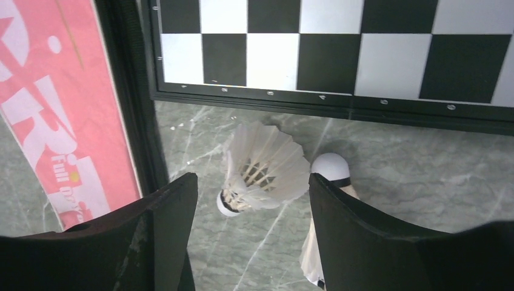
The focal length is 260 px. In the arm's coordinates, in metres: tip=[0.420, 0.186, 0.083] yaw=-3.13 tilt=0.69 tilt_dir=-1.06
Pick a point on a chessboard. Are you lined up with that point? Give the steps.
Chessboard: pixel (339, 53)
Spot straight below the gripper: (282, 149)
Offset right in the image ≈ 0.038 m
Offset up in the image ≈ 0.069 m
Image right, in the arm's axes = (cos(yaw), sin(yaw)) = (cos(-3.13), sin(-3.13)) = (-1.000, -0.012)
Image up, in the arm's axes = (-sin(yaw), cos(yaw)) = (0.012, -1.000)
Move = offset right × image right + offset up × image up = 0.038 × (-1.000, -0.012) + 0.069 × (0.012, -1.000) = (-0.037, -0.069) m
Goal = tip + move = (0.420, 0.186) + (-0.037, -0.069) = (0.383, 0.117) m
Length of the move = √((-0.037)² + (-0.069)²) = 0.078 m
Lined up (within 0.02 m)? 0.078 ≥ 0.02, so no
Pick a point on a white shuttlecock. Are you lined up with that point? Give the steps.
White shuttlecock: pixel (267, 166)
Spot straight below the gripper: (282, 149)
Offset right in the image ≈ -0.008 m
Offset up in the image ≈ -0.010 m
Image right, in the arm's axes = (cos(yaw), sin(yaw)) = (cos(-3.13), sin(-3.13)) = (-1.000, -0.012)
Image up, in the arm's axes = (-sin(yaw), cos(yaw)) = (0.012, -1.000)
Move = offset right × image right + offset up × image up = -0.008 × (-1.000, -0.012) + (-0.010) × (0.012, -1.000) = (0.008, 0.010) m
Goal = tip + move = (0.420, 0.186) + (0.008, 0.010) = (0.428, 0.196) m
Length of the move = √(0.008² + 0.010²) = 0.013 m
Lined up (within 0.02 m)? 0.013 < 0.02, so yes
